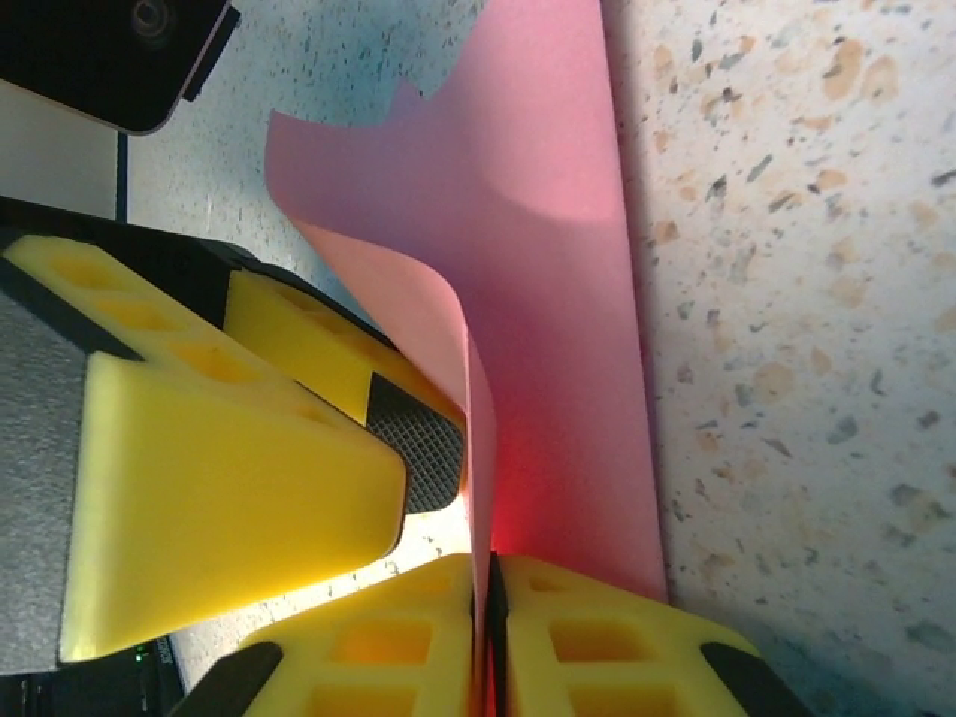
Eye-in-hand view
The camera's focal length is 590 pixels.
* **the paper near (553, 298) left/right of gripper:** right
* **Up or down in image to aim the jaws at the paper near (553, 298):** up
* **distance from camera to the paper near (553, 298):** 9.2 centimetres
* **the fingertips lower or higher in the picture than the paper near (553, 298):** lower
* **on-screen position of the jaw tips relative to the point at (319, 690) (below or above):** above
